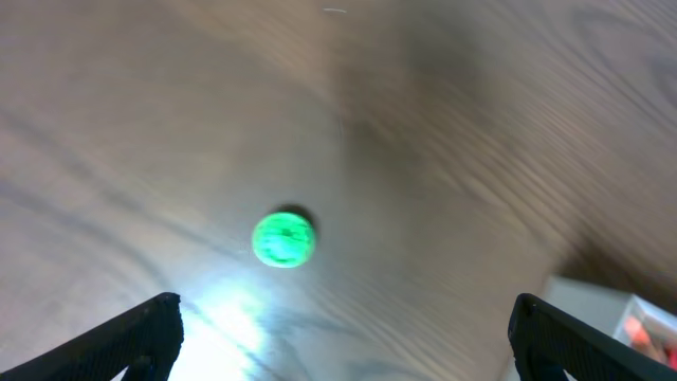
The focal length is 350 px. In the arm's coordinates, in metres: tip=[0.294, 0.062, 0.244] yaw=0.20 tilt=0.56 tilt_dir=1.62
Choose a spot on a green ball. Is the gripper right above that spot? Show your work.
Green ball: pixel (282, 237)
Where the gripper would land: (315, 247)
Gap right in the picture ≈ -0.032 m
Gap up in the picture ≈ 0.010 m
Picture right, in the arm's axes = (cos(yaw), sin(yaw)) = (cos(0.20), sin(0.20)) = (0.980, 0.199)
Picture up, in the arm's axes = (-sin(yaw), cos(yaw)) = (-0.199, 0.980)
Move = gap right × picture right + gap up × picture up = -0.032 × (0.980, 0.199) + 0.010 × (-0.199, 0.980) = (-0.033, 0.003) m
New position = tip + move = (0.294, 0.062) + (-0.033, 0.003) = (0.261, 0.065) m
Length of the move = √((-0.033)² + 0.003²) = 0.033 m
Lined up (within 0.02 m)? 0.033 ≥ 0.02, so no
